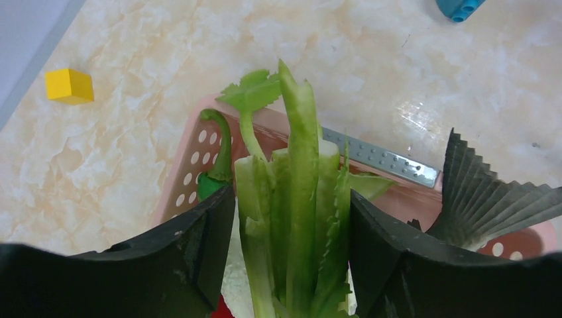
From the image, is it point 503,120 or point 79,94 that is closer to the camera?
point 503,120

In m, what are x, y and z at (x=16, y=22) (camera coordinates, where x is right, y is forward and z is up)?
(-0.260, 0.274, 0.132)

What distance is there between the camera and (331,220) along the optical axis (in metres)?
0.118

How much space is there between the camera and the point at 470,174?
0.137 m

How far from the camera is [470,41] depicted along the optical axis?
0.226 m

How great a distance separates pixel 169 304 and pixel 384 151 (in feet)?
0.419

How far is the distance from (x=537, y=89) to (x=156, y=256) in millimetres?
284

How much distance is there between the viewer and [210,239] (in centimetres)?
10.1

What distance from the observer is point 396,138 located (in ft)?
0.771

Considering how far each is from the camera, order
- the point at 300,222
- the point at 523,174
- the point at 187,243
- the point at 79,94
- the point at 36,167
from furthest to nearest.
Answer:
the point at 36,167, the point at 79,94, the point at 523,174, the point at 300,222, the point at 187,243

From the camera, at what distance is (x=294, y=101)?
0.113 meters

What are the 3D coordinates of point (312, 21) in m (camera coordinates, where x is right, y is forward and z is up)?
(0.023, 0.245, 0.118)

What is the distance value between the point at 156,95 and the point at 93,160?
90 millimetres

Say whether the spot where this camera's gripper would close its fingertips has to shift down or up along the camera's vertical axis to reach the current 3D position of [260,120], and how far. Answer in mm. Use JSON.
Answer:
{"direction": "up", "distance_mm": 42}

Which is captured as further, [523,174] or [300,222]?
[523,174]

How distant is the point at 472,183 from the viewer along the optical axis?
136 mm

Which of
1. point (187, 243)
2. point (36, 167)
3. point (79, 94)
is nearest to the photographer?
point (187, 243)

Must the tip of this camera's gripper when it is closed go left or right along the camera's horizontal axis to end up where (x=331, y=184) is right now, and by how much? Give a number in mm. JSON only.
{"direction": "right", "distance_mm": 19}

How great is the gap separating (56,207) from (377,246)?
0.324m

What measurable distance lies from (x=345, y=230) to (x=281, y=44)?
18.5 centimetres

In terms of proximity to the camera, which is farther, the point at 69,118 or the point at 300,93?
the point at 69,118

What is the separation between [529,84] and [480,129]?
0.049 m

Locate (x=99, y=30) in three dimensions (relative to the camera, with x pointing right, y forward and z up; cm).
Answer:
(-18.2, 27.6, 12.6)

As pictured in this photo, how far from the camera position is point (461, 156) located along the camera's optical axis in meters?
0.141

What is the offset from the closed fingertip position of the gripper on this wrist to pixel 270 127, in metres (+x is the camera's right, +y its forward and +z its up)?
(-0.009, 0.016, 0.038)

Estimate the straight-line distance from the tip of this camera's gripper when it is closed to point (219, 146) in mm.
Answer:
73

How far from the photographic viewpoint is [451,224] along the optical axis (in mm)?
144
